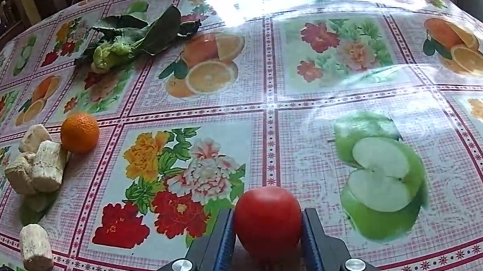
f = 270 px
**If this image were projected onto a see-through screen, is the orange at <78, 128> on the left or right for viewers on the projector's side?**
left

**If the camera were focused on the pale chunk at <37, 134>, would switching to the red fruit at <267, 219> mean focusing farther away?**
no

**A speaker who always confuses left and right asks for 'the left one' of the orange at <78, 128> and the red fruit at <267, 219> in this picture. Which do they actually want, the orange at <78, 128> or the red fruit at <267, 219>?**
the red fruit

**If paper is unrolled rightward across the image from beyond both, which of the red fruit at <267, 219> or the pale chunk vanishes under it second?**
the red fruit

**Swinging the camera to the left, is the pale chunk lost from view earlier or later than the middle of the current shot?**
later

